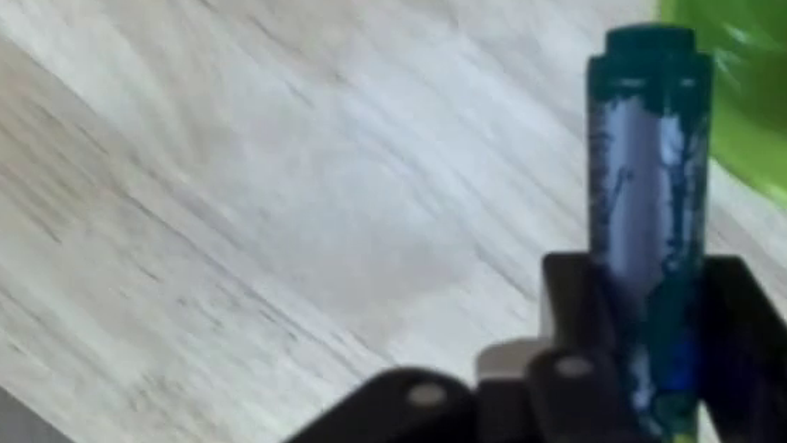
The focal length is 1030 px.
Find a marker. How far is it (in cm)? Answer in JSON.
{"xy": [649, 155], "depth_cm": 15.7}
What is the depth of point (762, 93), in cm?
25.3
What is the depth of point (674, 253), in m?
0.158
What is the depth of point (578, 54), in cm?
29.2
